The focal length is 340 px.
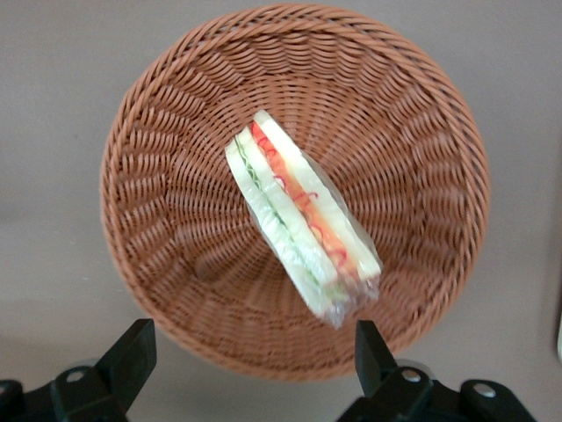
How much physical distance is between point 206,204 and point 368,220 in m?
0.140

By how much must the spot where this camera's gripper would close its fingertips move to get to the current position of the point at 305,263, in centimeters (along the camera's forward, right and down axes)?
(3.4, 2.5, -2.5)

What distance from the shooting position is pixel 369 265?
0.632 feet

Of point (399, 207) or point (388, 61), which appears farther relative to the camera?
point (399, 207)

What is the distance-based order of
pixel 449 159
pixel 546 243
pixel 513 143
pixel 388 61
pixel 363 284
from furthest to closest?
pixel 546 243 → pixel 513 143 → pixel 449 159 → pixel 388 61 → pixel 363 284

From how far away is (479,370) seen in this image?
13.56 inches

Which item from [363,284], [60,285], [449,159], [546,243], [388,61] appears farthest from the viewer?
[60,285]

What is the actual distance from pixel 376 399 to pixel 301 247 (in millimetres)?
112

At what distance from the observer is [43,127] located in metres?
0.300

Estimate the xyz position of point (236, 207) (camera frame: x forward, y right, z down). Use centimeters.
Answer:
(29.5, -4.1, -0.7)

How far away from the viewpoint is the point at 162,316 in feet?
0.924

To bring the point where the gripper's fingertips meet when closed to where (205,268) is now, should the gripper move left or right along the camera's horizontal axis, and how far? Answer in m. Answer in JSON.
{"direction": "left", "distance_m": 0.059}

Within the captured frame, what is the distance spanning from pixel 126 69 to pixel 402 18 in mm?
228

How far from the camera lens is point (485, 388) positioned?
0.096 metres

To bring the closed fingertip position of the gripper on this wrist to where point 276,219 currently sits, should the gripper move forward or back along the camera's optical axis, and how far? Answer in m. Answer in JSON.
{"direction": "forward", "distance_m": 0.043}

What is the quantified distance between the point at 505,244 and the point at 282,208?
23.1cm

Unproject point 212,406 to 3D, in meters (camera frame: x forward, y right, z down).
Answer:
(0.371, -0.077, 0.209)

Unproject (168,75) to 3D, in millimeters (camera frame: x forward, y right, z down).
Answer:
(229, -78, -95)

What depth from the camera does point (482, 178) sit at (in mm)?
240

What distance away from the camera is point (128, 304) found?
342mm

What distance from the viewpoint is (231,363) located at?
0.291 m

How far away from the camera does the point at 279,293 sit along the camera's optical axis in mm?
319

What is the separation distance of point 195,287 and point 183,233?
0.050 meters

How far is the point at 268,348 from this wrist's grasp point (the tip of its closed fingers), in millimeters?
155

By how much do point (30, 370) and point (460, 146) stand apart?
0.472 meters

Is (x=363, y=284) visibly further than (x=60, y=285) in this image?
No

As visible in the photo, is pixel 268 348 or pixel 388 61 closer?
pixel 388 61
